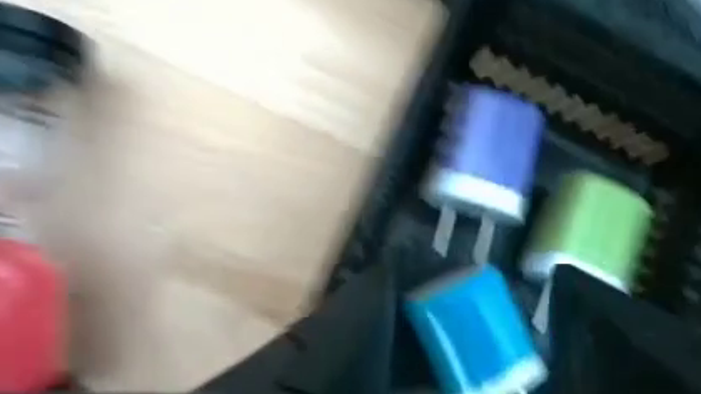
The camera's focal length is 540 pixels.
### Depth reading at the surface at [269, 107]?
182 millimeters.

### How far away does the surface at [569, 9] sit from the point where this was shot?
148 millimeters.

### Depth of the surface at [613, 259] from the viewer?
158 millimeters.

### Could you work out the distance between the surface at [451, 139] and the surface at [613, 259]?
63 millimeters.

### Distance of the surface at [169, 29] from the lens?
182 millimeters.

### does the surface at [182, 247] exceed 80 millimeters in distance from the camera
Yep.

